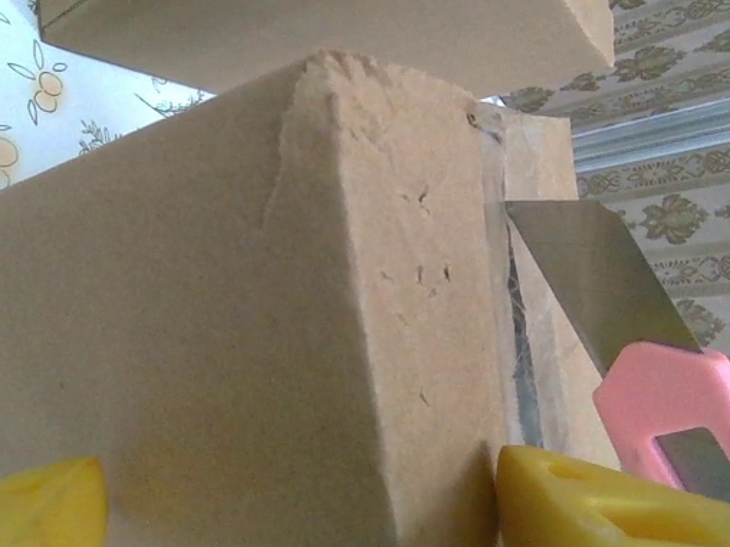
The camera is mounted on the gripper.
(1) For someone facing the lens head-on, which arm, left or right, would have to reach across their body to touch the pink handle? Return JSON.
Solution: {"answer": "right"}
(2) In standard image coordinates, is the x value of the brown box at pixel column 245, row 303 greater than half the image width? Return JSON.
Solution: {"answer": "no"}
